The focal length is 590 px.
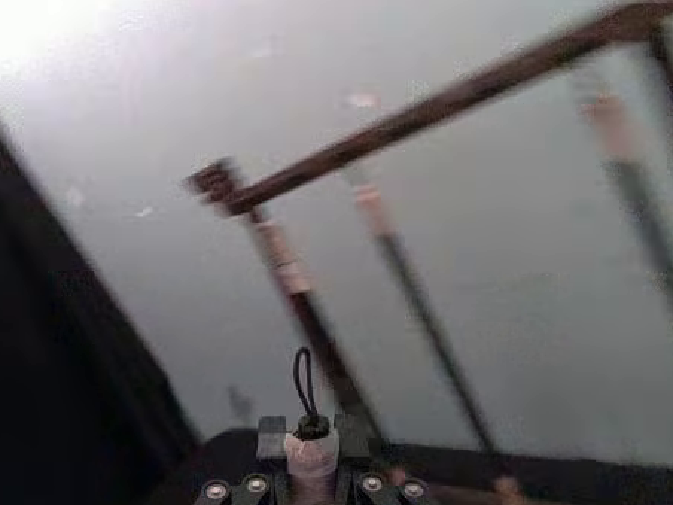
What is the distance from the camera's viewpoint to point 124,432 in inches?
39.11

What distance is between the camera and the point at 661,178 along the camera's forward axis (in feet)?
1.25

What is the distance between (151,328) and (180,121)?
17.57 inches

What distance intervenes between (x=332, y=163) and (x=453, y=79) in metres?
0.17

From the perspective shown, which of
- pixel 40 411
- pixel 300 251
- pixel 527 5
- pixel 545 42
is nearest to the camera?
pixel 545 42

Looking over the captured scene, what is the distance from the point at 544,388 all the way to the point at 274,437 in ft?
1.39

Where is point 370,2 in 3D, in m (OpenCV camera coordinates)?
(0.025, -0.187, 0.440)

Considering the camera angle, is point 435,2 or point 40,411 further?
point 40,411

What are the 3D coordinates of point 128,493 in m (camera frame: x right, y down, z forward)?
(-0.357, 0.416, 0.979)

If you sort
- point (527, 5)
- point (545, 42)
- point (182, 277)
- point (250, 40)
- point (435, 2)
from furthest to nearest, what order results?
point (182, 277) → point (250, 40) → point (435, 2) → point (527, 5) → point (545, 42)

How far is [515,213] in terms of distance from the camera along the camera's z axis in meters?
0.45

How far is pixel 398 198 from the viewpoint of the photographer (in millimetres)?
516

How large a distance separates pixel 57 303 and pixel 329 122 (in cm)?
66.6

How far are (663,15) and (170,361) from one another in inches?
36.02

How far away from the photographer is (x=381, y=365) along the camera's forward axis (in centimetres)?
63.9

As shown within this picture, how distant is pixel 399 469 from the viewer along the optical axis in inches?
15.57

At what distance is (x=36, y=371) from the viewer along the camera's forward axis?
91.6cm

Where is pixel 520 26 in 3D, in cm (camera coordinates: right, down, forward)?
(11.7, -14.5, 38.5)

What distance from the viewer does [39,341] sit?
92.9 centimetres

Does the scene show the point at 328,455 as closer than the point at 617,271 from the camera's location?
Yes

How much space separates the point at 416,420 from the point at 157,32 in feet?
1.63

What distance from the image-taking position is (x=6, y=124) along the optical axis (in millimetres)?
942

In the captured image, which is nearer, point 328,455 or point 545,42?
point 328,455
